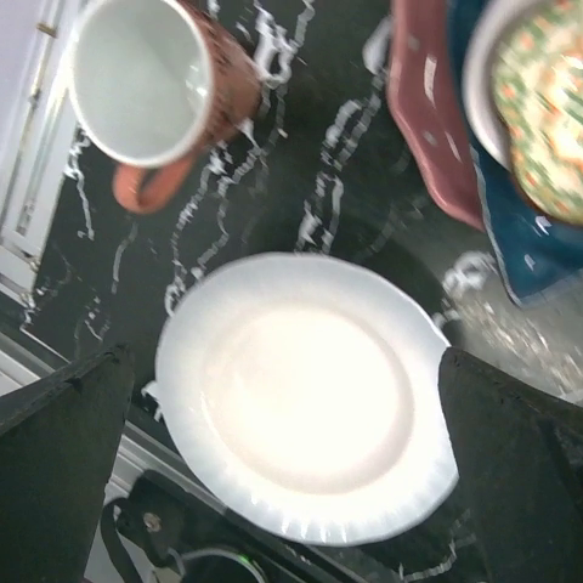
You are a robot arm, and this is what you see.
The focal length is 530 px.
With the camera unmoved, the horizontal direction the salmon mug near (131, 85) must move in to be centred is right.
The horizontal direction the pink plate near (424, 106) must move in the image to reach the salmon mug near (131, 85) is left.
